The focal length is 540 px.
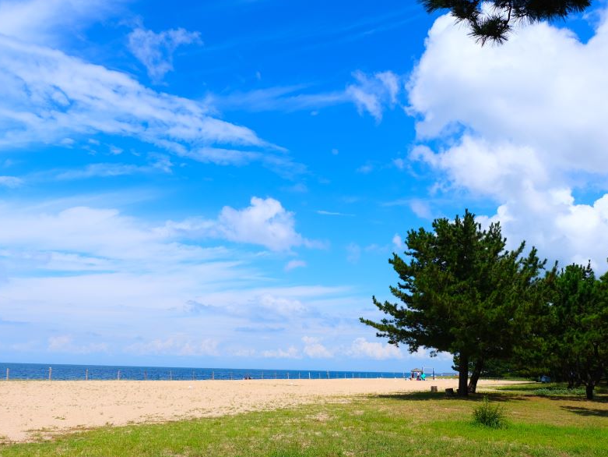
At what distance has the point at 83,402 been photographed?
31.1 meters

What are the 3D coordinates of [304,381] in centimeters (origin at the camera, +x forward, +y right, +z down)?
(7477, 7, 2141)

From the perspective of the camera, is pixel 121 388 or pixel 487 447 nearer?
pixel 487 447

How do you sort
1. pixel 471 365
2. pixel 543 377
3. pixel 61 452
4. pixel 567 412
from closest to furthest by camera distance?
pixel 61 452 < pixel 567 412 < pixel 471 365 < pixel 543 377

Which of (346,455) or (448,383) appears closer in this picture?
(346,455)

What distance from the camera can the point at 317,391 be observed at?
46.2 metres

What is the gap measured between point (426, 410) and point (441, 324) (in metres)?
7.56

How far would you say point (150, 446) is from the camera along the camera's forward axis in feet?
47.6

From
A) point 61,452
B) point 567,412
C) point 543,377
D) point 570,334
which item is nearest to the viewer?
point 61,452

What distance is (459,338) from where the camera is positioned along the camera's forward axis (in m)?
31.7

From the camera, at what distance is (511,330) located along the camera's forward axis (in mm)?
31401

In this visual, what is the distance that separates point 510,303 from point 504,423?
11794mm

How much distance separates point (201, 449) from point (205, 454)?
2.32 ft

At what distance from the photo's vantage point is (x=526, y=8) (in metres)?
9.39

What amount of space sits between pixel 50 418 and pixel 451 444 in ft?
54.5

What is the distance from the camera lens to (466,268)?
3547 cm

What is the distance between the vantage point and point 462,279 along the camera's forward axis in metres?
35.3

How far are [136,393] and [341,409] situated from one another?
64.2 ft

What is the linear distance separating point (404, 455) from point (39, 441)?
10.9 metres

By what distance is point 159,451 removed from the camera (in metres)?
13.7

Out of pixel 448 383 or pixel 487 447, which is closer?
pixel 487 447

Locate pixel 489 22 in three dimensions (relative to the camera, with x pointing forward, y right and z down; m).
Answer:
(9.49, 3.17, -3.53)

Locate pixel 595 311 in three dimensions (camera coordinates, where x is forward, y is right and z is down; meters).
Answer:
(35.50, 18.74, 5.38)
